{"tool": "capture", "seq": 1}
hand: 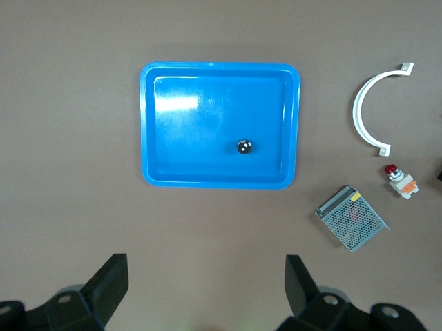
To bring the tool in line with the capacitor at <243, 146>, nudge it right.
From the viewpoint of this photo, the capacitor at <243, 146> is 21.8 inches away.
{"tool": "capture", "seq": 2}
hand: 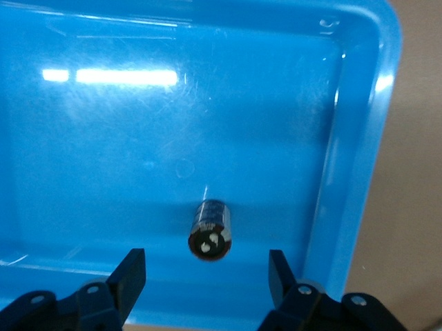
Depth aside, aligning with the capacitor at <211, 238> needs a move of 0.1 inches right and 0.5 inches up.
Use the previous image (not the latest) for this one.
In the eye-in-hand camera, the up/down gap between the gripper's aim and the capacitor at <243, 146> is 2.9 inches up.
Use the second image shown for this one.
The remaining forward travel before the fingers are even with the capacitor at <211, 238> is 0.8 inches.
